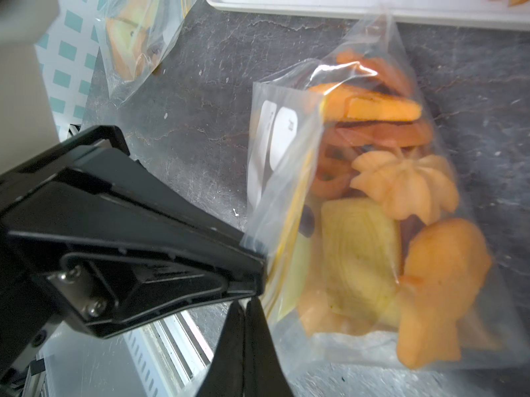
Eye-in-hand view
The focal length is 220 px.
Say left or right: where is the ziploc bag seen at (385, 288) relative to the gripper in the picture? Return JSON. Answer: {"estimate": "right"}
Taking the ziploc bag seen at (385, 288) as the starting point, is the white tray seen at (482, 13) up or down in the frame? Return JSON. Answer: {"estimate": "up"}
Compared to the ziploc bag seen at (385, 288), does the white tray seen at (482, 13) lie to the left or the right in this wrist-camera image? Return JSON. Answer: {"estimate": "right"}
